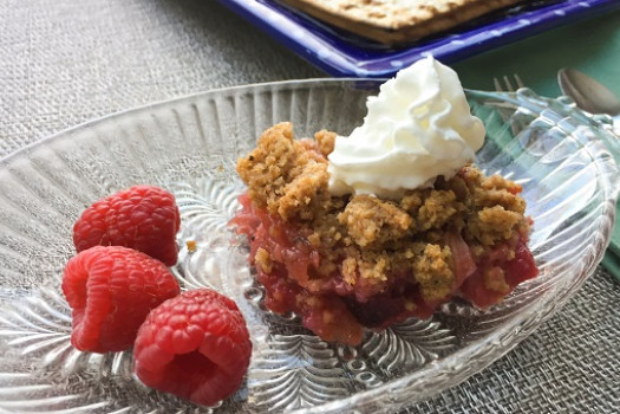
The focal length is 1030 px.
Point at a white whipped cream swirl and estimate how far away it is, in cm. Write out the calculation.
Location: (408, 135)
Opposite edges: (333, 193), (463, 91)
Apparent size = √((463 − 333)² + (193 − 91)²) = 165 px
Real size ≈ 3.3 cm
Depth = focal length × real size ÷ apparent size = 1030 × 3.3 ÷ 165 = 20.6 cm
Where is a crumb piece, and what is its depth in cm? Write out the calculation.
Location: (285, 174)
Opposite edges: (261, 136), (311, 215)
Apparent size = √((311 − 261)² + (215 − 136)²) = 93 px
Real size ≈ 1.9 cm
Depth = focal length × real size ÷ apparent size = 1030 × 1.9 ÷ 93 = 21.0 cm
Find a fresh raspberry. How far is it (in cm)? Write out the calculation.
Location: (194, 347)
Opposite edges: (134, 362), (248, 334)
Apparent size = √((248 − 134)² + (362 − 334)²) = 117 px
Real size ≈ 2.2 cm
Depth = focal length × real size ÷ apparent size = 1030 × 2.2 ÷ 117 = 19.4 cm
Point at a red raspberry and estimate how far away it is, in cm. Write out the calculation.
Location: (113, 295)
Opposite edges: (71, 338), (152, 258)
Apparent size = √((152 − 71)² + (338 − 258)²) = 114 px
Real size ≈ 2.2 cm
Depth = focal length × real size ÷ apparent size = 1030 × 2.2 ÷ 114 = 19.9 cm
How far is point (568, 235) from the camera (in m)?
0.22
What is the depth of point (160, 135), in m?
0.25
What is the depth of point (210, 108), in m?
0.25
